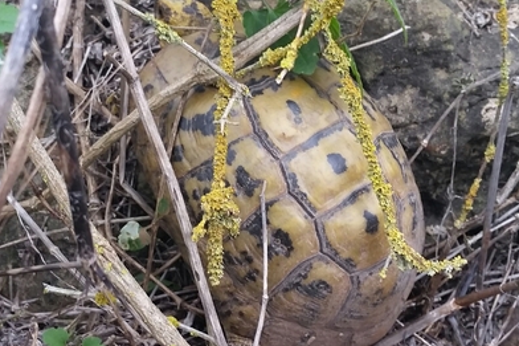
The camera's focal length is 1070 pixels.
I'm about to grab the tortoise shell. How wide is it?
12 centimetres
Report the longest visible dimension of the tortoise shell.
18 centimetres
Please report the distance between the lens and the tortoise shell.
50 centimetres
